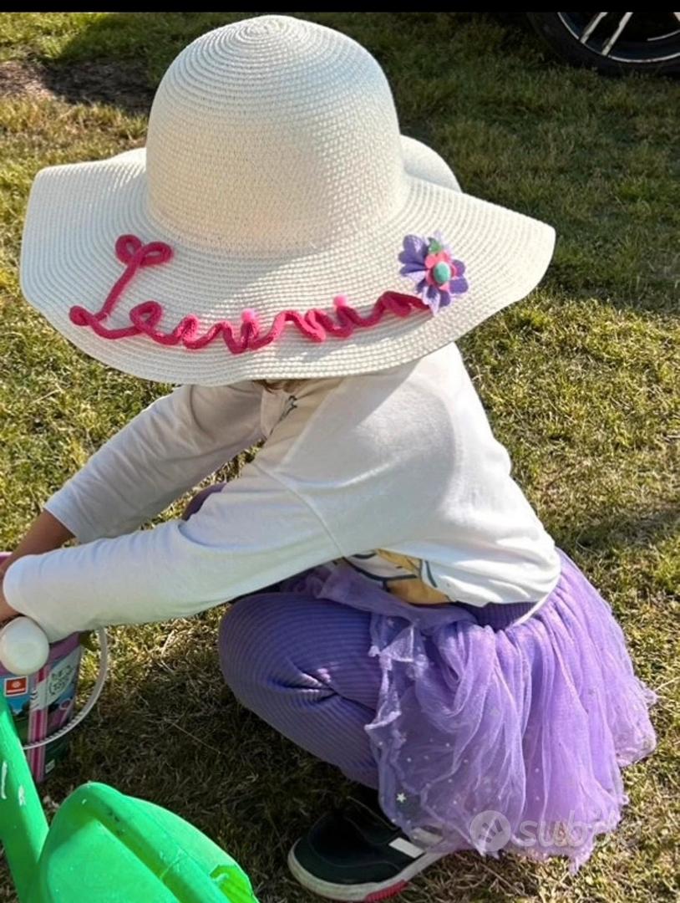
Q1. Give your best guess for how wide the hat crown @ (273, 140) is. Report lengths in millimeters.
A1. Somewhere near 178mm.

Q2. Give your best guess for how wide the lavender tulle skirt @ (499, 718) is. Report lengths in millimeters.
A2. Somewhere near 333mm.

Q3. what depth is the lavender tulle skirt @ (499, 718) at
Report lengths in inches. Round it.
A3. I'd say 58in.

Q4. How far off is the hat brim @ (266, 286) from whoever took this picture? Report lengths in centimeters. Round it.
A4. 128cm, roughly.

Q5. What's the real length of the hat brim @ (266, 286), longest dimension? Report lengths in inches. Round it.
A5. I'd say 15in.

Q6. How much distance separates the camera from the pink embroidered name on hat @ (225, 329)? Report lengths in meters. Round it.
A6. Roughly 1.26m.

